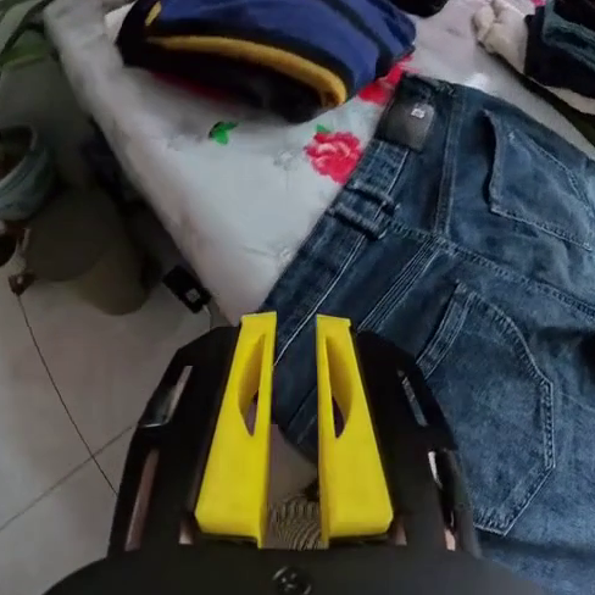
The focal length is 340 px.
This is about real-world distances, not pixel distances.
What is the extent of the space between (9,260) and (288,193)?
4.017 ft

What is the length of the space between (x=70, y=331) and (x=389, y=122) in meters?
1.295

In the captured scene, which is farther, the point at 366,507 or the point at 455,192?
the point at 455,192

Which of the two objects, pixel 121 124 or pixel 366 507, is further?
pixel 121 124

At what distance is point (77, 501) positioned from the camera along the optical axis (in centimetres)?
95.3

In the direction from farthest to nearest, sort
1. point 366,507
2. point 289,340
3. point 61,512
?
1. point 61,512
2. point 289,340
3. point 366,507

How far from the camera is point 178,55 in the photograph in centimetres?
32.3

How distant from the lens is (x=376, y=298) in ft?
1.003

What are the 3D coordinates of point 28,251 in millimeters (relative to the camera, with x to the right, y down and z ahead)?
(-765, -140, 804)

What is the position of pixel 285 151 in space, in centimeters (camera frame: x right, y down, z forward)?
(-1.3, -16.0, 36.0)

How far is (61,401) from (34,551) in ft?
2.088

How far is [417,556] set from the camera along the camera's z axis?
47mm

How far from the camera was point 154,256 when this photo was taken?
1222 mm

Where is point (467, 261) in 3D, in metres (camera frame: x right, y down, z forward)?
(0.174, -0.038, 0.327)

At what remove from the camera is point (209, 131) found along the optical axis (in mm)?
364

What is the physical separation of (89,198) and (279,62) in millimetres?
798

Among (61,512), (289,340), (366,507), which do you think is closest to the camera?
(366,507)

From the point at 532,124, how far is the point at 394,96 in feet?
0.712

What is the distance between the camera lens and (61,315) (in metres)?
1.174

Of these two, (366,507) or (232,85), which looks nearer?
(366,507)

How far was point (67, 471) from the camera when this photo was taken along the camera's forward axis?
0.986 meters

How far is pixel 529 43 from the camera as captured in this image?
0.428 metres

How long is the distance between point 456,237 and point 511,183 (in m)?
0.133
